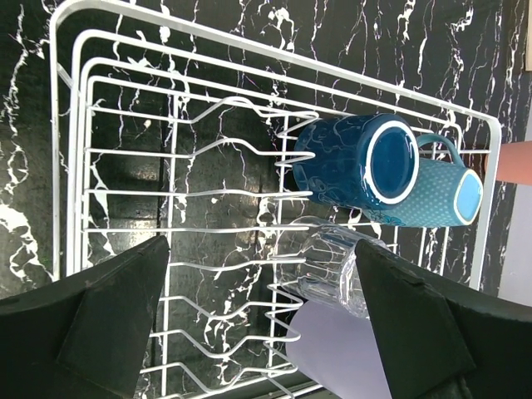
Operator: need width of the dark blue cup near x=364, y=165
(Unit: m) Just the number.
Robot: 0.106
